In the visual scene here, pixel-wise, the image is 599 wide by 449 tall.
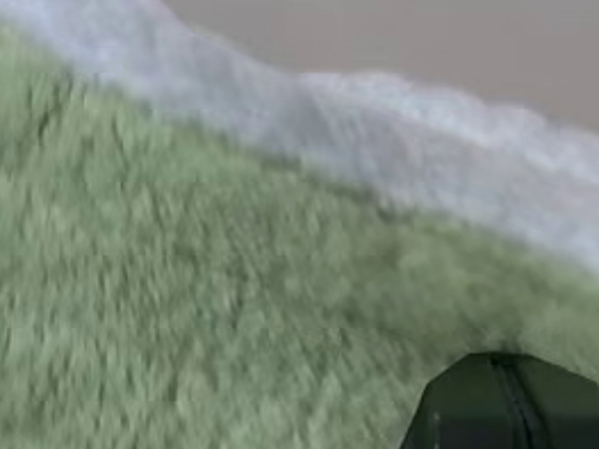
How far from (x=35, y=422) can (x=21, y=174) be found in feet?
0.085

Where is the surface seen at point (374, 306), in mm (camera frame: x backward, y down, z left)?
(-90, 8, -8)

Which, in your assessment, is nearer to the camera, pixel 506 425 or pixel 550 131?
pixel 506 425

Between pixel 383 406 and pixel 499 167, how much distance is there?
0.095ft

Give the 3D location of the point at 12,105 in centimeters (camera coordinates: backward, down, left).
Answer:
(-10.0, -1.2, 3.0)

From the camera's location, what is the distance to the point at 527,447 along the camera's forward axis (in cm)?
7.0

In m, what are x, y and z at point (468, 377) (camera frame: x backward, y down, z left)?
(-0.082, 0.014, -0.016)

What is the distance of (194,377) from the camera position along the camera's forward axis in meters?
0.091

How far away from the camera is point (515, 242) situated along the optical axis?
0.091 meters

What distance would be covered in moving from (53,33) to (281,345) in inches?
1.63

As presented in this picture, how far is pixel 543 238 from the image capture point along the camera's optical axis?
9.1 cm

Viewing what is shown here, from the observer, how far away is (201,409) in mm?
89

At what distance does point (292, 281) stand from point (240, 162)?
0.013m

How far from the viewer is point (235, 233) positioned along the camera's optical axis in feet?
0.304

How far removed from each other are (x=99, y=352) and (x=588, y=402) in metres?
0.049

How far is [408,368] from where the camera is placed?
8.9 cm

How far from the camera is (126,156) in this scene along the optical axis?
9.7 cm

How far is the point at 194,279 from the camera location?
3.65 inches
